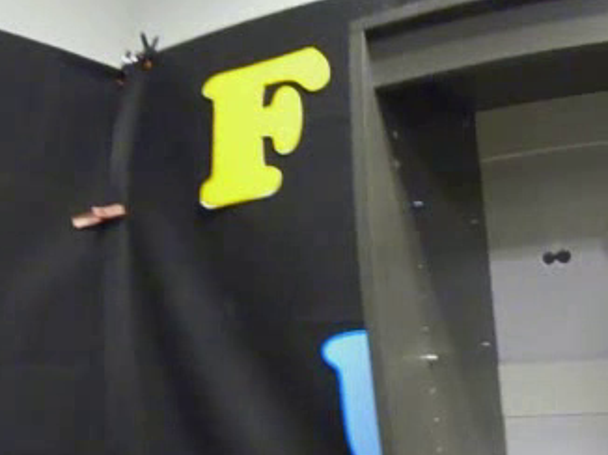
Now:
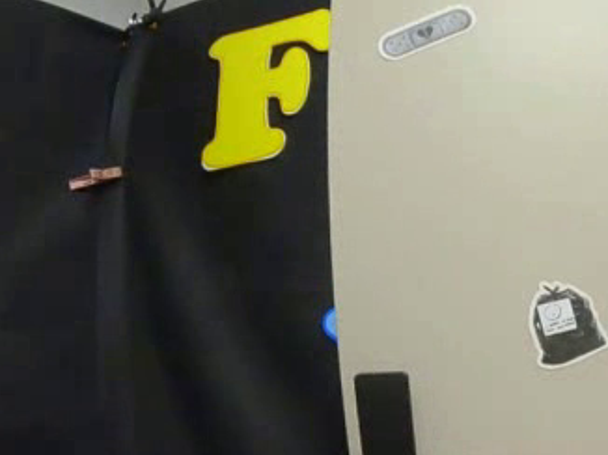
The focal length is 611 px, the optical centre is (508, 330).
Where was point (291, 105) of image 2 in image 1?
[285, 144]
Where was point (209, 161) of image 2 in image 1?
[208, 199]
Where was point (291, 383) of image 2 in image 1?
[295, 410]
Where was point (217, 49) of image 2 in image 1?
[210, 88]
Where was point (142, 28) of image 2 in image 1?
[137, 67]
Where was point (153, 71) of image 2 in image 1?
[149, 110]
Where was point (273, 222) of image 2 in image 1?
[271, 258]
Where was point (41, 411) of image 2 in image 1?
[56, 439]
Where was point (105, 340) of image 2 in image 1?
[114, 370]
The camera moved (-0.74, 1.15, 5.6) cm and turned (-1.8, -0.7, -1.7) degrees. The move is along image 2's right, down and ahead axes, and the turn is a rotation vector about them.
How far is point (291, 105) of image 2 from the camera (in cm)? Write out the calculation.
Match in image 1: (285, 144)
Lens distortion: too large to triangulate
Depth by eye ≈ 83.0 cm
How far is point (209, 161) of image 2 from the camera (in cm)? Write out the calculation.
Match in image 1: (208, 199)
Lens distortion: too large to triangulate
Depth by eye ≈ 86.1 cm
